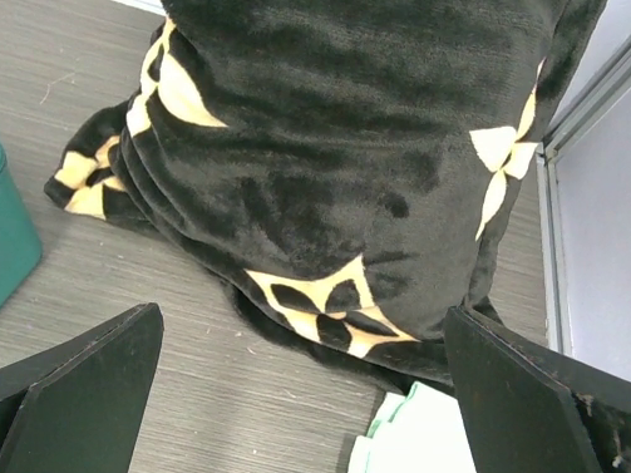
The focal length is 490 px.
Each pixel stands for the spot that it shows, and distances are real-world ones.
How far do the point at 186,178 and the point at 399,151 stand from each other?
0.159 metres

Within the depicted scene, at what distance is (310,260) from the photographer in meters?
0.374

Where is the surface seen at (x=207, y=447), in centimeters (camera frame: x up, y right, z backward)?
(-16.1, -8.3, -36.8)

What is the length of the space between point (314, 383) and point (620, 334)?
0.296 meters

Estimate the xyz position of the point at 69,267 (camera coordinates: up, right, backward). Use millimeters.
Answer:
(-27, -212, -418)

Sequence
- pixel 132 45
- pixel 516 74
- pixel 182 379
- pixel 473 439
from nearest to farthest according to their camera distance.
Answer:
1. pixel 473 439
2. pixel 516 74
3. pixel 182 379
4. pixel 132 45

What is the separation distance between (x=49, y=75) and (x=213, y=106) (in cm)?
29.2

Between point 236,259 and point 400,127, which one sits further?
point 236,259

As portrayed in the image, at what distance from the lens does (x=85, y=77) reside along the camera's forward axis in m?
0.532

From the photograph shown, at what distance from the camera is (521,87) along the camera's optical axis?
346mm

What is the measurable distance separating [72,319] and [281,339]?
0.173 meters

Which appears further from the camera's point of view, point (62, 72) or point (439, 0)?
point (62, 72)

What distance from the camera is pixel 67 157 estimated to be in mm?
446

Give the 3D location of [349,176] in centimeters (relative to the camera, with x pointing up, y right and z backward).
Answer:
(4.0, 2.3, -33.5)

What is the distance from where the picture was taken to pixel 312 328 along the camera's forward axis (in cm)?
41.3

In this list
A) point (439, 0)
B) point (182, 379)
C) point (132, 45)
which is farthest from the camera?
point (132, 45)

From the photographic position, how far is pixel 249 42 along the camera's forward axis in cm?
31.2

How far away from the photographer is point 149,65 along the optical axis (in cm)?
39.6

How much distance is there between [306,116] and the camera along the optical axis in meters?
0.318

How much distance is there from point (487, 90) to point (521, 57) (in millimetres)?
34

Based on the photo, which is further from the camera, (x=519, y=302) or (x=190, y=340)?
(x=519, y=302)

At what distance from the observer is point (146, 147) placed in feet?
1.269

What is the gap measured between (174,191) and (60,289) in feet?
0.441
